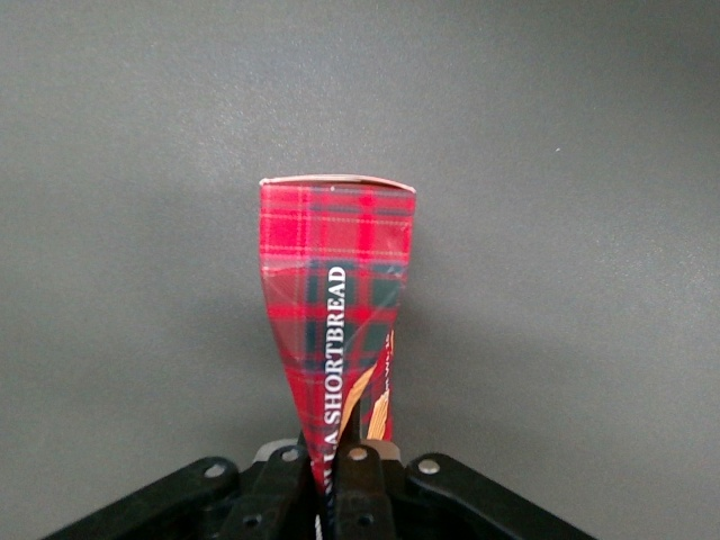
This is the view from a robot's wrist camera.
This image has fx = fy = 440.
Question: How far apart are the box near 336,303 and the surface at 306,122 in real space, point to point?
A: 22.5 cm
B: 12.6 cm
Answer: B: 12.6 cm

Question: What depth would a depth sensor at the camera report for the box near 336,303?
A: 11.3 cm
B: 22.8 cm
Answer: A: 11.3 cm

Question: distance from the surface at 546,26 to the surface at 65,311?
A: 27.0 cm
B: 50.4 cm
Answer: A: 27.0 cm

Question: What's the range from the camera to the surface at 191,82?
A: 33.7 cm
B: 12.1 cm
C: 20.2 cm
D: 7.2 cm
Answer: C: 20.2 cm

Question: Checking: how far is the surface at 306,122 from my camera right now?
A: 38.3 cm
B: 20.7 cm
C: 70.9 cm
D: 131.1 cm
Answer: B: 20.7 cm

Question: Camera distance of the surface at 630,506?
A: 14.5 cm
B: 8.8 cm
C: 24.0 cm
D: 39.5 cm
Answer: C: 24.0 cm

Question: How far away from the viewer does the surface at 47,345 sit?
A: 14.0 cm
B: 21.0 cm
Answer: B: 21.0 cm

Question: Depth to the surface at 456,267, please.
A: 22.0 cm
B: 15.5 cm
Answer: A: 22.0 cm

